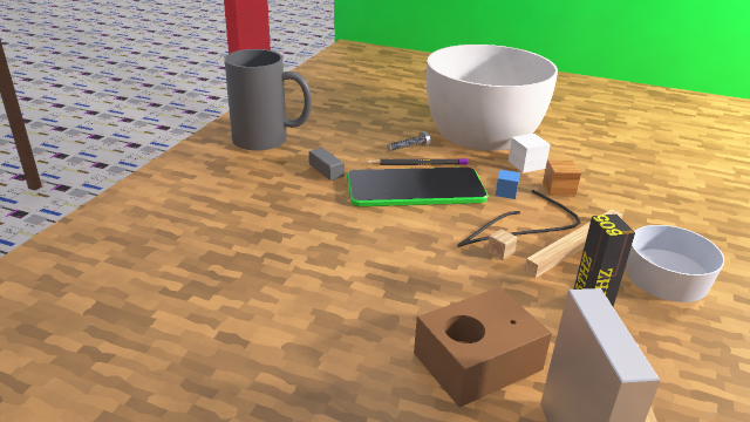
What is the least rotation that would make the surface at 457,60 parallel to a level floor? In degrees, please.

Approx. 87°

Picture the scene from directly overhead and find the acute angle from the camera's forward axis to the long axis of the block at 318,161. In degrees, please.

Approx. 37°

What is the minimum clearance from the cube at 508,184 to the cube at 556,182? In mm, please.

Approx. 35 millimetres

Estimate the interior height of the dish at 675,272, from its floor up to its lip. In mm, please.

Approx. 27 millimetres

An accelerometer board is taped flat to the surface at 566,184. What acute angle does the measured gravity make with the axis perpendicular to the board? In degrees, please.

Approx. 90°

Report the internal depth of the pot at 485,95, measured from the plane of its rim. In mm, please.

Approx. 94 millimetres

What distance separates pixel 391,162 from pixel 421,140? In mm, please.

Approx. 69 millimetres

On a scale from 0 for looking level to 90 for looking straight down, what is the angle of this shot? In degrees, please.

Approx. 32°

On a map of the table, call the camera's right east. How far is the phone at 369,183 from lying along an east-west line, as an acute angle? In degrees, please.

Approx. 6°

